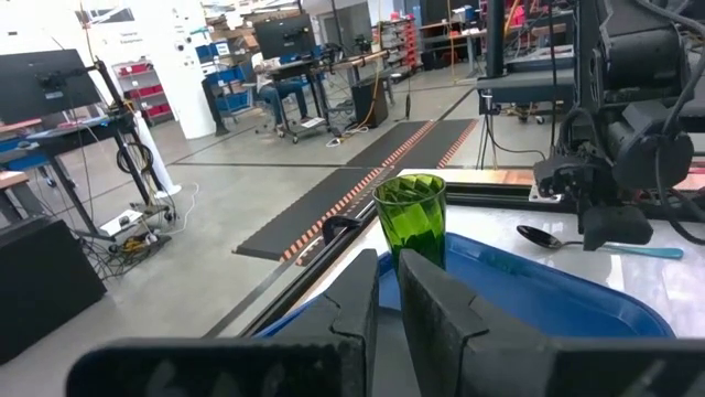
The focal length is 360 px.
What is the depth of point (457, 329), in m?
0.060
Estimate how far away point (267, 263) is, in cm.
231.2
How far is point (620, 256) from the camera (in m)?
0.505
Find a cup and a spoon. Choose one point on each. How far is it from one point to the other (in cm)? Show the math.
Cup: pixel (414, 222), depth ≈ 45.4 cm
Spoon: pixel (534, 235), depth ≈ 55.9 cm
Difference across the image ≈ 20.9 cm
Depth difference = 55.9 - 45.4 = 10.5 cm
Distance = √(difference across the image² + depth difference²) = √(20.9² + 10.5²) = 23.4 cm
